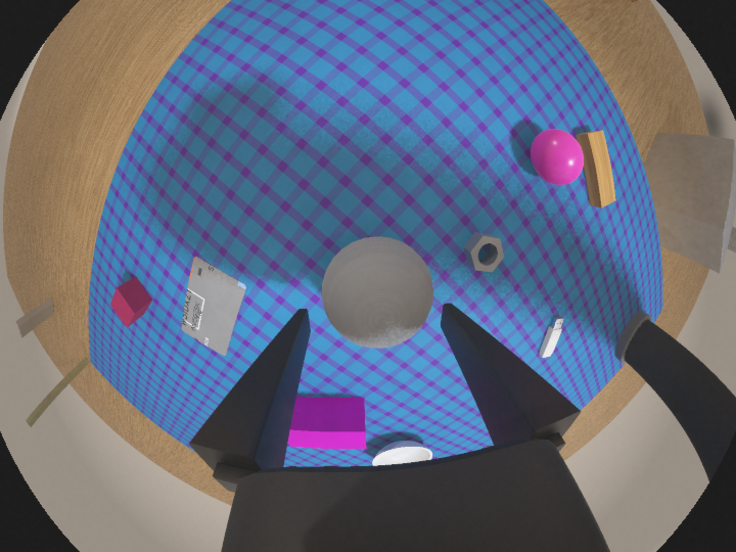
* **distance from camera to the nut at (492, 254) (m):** 0.172
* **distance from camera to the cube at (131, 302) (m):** 0.155
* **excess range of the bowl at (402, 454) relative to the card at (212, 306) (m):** 0.081
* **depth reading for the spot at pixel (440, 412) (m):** 0.241
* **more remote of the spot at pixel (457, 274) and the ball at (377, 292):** spot at pixel (457, 274)
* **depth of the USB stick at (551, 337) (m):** 0.203
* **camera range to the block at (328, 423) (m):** 0.194
